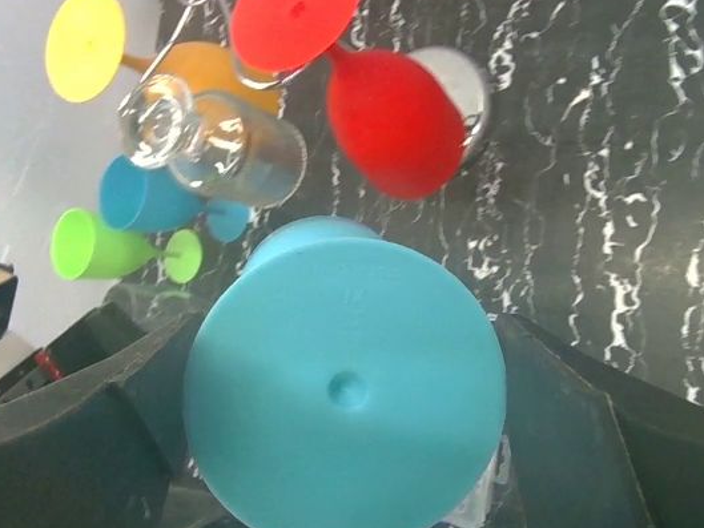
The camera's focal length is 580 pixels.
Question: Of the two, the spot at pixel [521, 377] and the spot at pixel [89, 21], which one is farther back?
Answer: the spot at pixel [89, 21]

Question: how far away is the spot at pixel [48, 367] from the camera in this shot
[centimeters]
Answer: approximately 32.2 centimeters

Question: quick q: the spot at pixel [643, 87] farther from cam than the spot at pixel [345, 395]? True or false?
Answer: true

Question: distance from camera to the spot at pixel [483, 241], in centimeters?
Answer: approximately 57.0 centimeters

